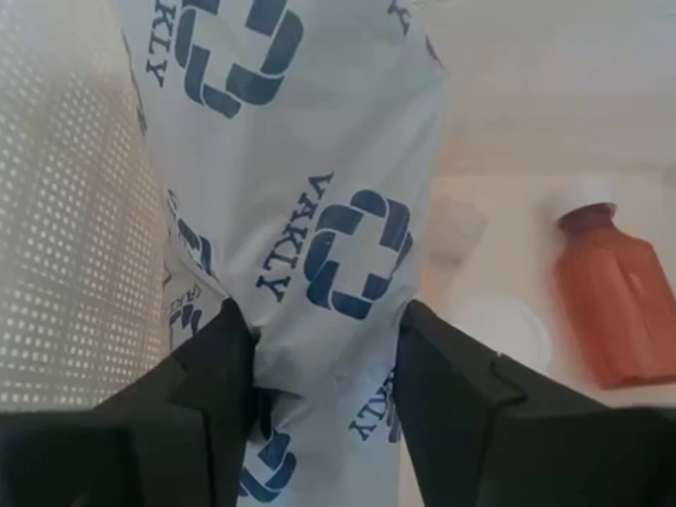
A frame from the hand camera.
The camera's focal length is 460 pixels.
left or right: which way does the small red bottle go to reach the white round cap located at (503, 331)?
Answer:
left
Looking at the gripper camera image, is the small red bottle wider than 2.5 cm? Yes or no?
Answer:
Yes
